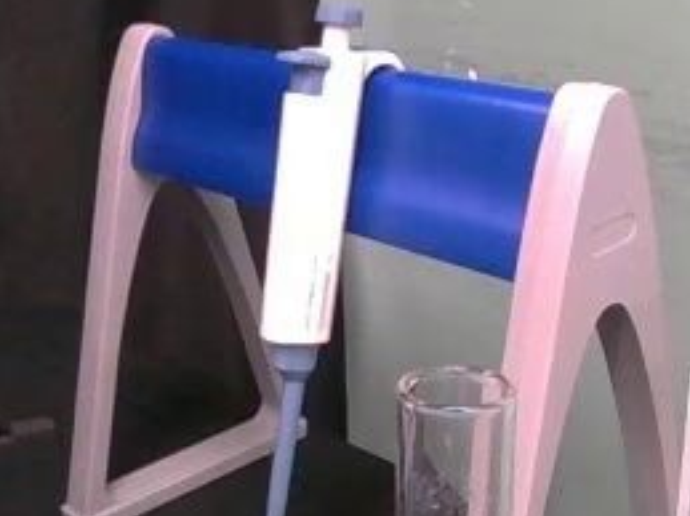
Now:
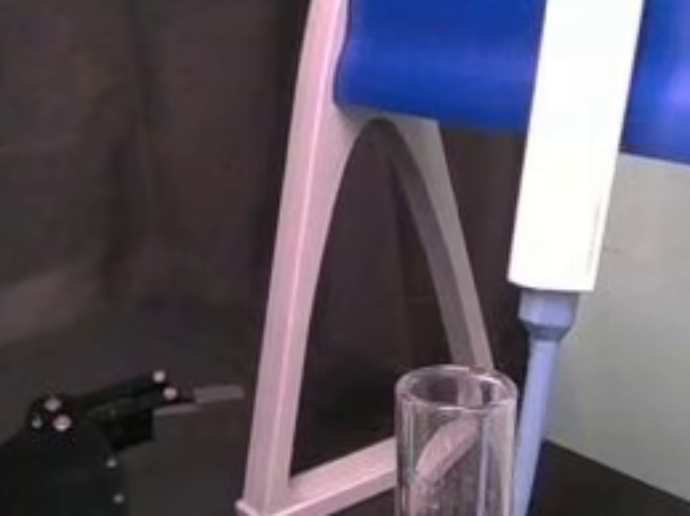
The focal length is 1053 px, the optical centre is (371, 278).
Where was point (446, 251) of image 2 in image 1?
[240, 282]
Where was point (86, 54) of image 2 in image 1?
out of view
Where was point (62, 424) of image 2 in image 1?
out of view
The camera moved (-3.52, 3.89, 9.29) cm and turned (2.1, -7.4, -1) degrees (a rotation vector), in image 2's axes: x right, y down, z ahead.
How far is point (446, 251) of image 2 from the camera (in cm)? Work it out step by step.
Same point in image 1: (240, 282)
Lens distortion: small
With the camera's turn undone = (240, 282) rotated by (-2.1, 7.4, 1) degrees = (376, 319)
Parallax in x = 376 - 446 = -70 px
Pixels from centre = 376 - 371 = 5 px
Depth = (focal length * move right - pixels from centre * move ahead) / parallax = (1053 * (-3.52) - 5 * 9.29) / (-70) = (-3706.56 - 46.45) / (-70) = -3753.01 / (-70) = 53.6 cm
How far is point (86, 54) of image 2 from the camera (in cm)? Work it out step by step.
Same point in image 1: out of view, so can't triangulate
Estimated depth ≈ 74.7 cm
